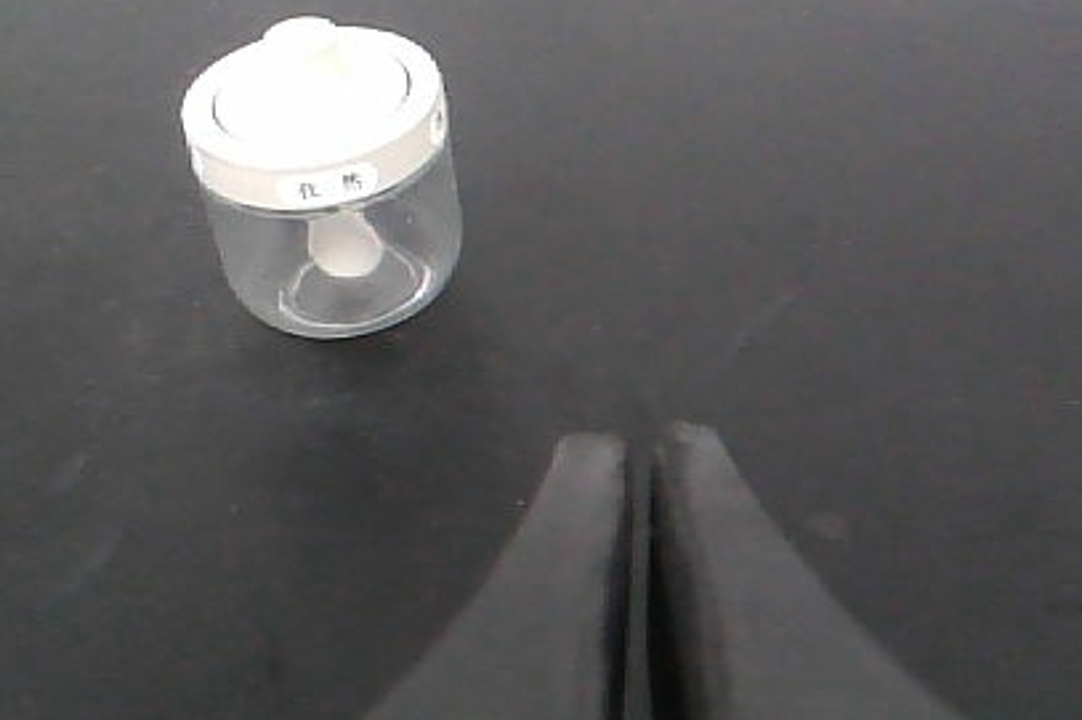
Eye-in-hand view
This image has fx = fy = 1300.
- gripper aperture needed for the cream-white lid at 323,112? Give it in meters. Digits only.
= 0.077
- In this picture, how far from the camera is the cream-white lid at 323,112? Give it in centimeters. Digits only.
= 40.1
